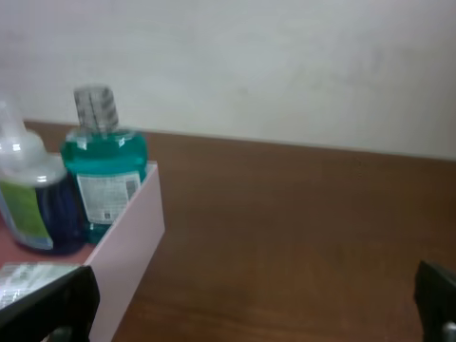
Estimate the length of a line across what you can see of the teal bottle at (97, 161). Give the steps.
Actual size ≈ 7.5 cm
Edges: (69, 171), (145, 147)
Size in pixels = √((145 - 69)² + (171 - 147)²) = 80 px
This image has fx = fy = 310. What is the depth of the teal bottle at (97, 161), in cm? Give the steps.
Depth = focal length × actual size / size in pixels = 310 × 7.5 / 80 = 29.1 cm
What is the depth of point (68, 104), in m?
0.65
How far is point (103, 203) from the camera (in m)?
0.31
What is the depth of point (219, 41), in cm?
55.4
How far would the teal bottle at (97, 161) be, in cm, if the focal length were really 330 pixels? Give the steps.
Depth = focal length × actual size / size in pixels = 330 × 7.5 / 80 = 30.9 cm
